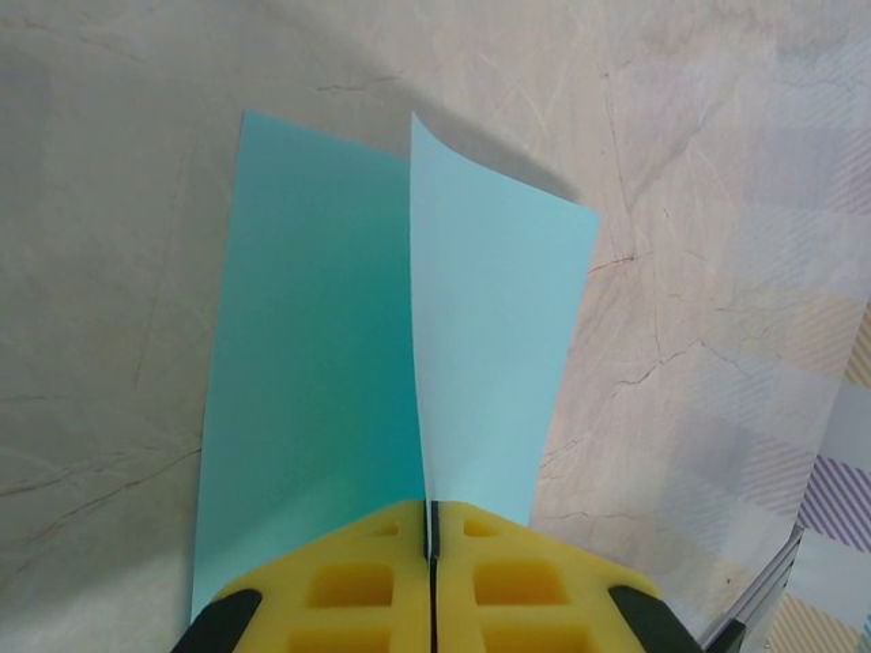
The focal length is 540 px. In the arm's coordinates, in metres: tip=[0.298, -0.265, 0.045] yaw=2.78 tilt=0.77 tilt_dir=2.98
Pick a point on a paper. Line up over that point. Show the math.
Paper: pixel (313, 438)
Where the gripper would land: (343, 470)
Error right in the picture ≈ -0.006 m
Error up in the picture ≈ 0.010 m
Picture right, in the arm's axes = (cos(yaw), sin(yaw)) = (cos(2.78), sin(2.78)) = (-0.935, 0.354)
Picture up, in the arm's axes = (-sin(yaw), cos(yaw)) = (-0.354, -0.935)
Move = error right · picture right + error up · picture up = -0.006 · (-0.935, 0.354) + 0.010 · (-0.354, -0.935) = (0.002, -0.011) m
Target = tip + move = (0.298, -0.265) + (0.002, -0.011) = (0.300, -0.276) m
Length of the move = √(0.002² + (-0.011)²) = 0.011 m
Already lined up (within 0.02 m)? 0.011 < 0.02, so yes
